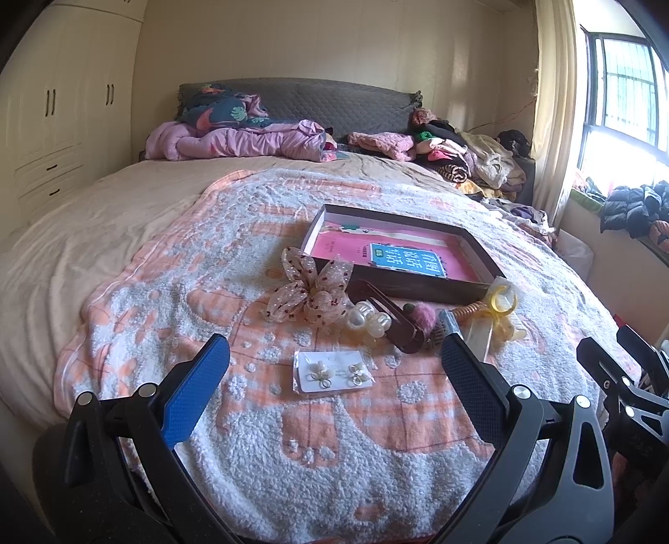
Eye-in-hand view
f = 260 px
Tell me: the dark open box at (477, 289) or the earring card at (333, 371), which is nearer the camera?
The earring card is nearer.

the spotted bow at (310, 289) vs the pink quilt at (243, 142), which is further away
The pink quilt is the farther one.

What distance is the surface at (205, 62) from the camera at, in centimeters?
It's about 161.5 centimeters away.

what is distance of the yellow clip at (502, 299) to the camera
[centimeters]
Around 27.6 centimeters.

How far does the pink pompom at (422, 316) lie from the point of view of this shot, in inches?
About 9.8 inches.

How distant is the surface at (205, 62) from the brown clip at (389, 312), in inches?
~105.6 inches

